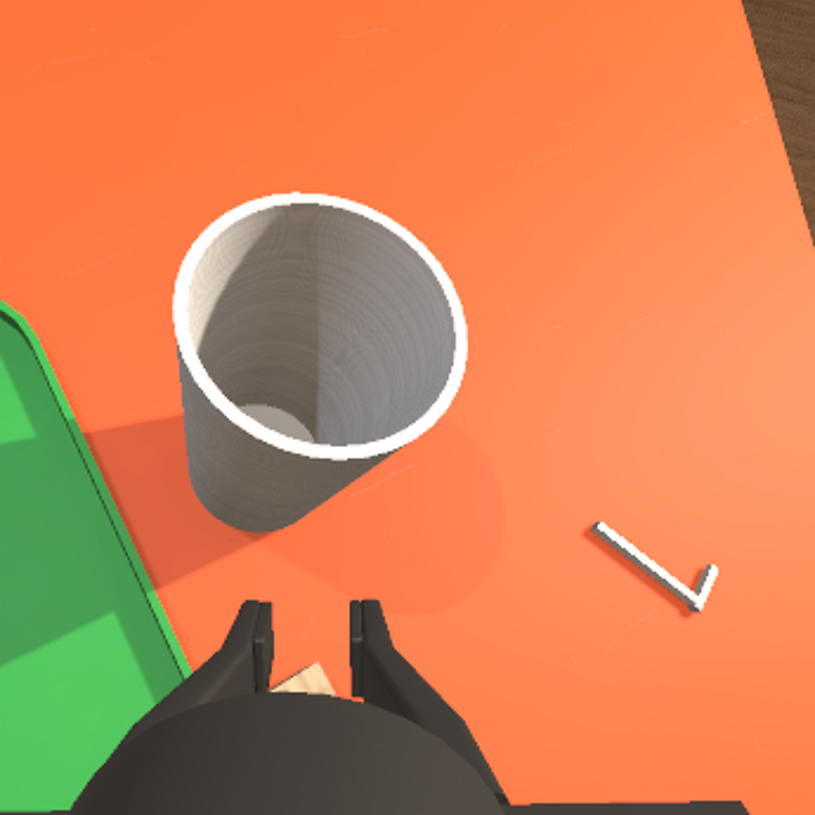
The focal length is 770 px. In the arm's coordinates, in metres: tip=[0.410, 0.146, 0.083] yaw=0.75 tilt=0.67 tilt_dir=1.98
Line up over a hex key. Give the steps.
Hex key: at (657, 572)
Going straight down, the gripper lands at: (252, 665)
Gap right in the image ≈ 0.154 m
Gap up in the image ≈ 0.035 m
Image right, in the arm's axes = (cos(yaw), sin(yaw)) = (cos(0.75), sin(0.75)) = (0.732, 0.682)
Image up, in the arm's axes = (-sin(yaw), cos(yaw)) = (-0.682, 0.732)
Move = gap right × image right + gap up × image up = 0.154 × (0.732, 0.682) + 0.035 × (-0.682, 0.732) = (0.089, 0.131) m
New position = tip + move = (0.410, 0.146) + (0.089, 0.131) = (0.499, 0.277) m
Length of the move = √(0.089² + 0.131²) = 0.158 m
Already lined up (within 0.02 m)? 0.158 ≥ 0.02, so no
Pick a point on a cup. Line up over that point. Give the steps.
Cup: at (308, 353)
Going straight down, the gripper lands at: (252, 665)
Gap right in the image ≈ 0.008 m
Gap up in the image ≈ 0.092 m
Image right, in the arm's axes = (cos(yaw), sin(yaw)) = (cos(0.75), sin(0.75)) = (0.732, 0.682)
Image up, in the arm's axes = (-sin(yaw), cos(yaw)) = (-0.682, 0.732)
Move = gap right × image right + gap up × image up = 0.008 × (0.732, 0.682) + 0.092 × (-0.682, 0.732) = (-0.057, 0.073) m
New position = tip + move = (0.410, 0.146) + (-0.057, 0.073) = (0.353, 0.219) m
Length of the move = √((-0.057)² + 0.073²) = 0.093 m
Already lined up (within 0.02 m)? 0.093 ≥ 0.02, so no
